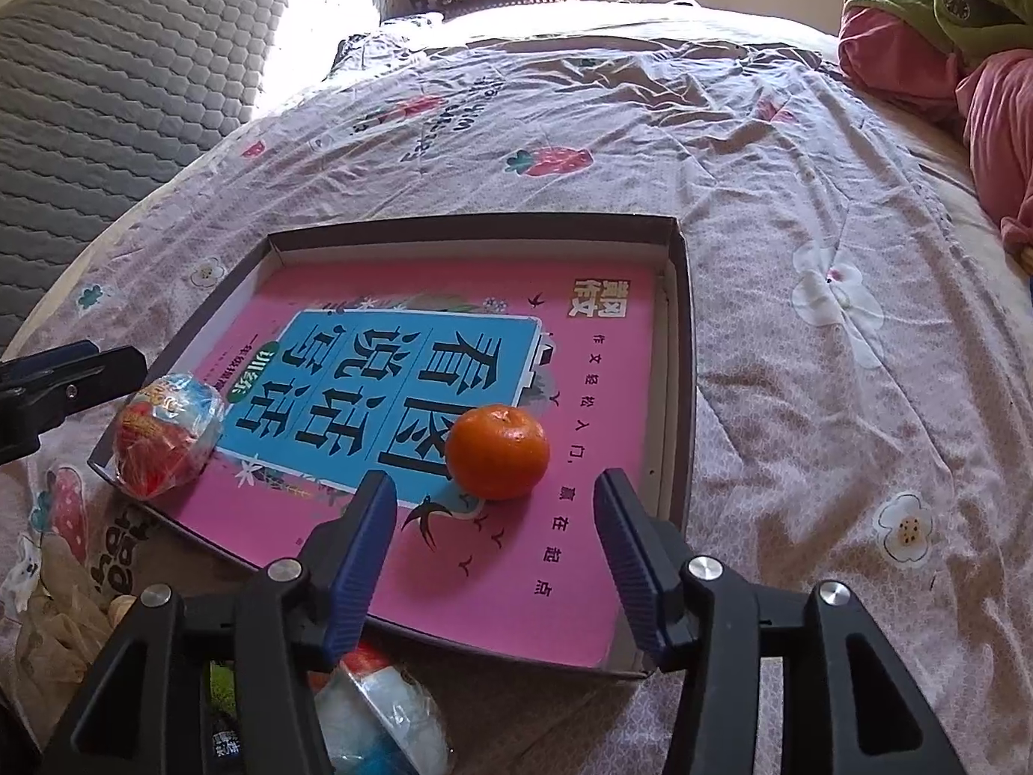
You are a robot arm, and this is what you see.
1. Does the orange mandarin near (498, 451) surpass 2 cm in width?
Yes
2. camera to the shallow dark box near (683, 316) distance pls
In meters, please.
Roughly 0.192 m
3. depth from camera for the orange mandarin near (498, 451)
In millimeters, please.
Roughly 157 mm
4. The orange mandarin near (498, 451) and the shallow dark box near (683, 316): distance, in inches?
Roughly 4.0 in
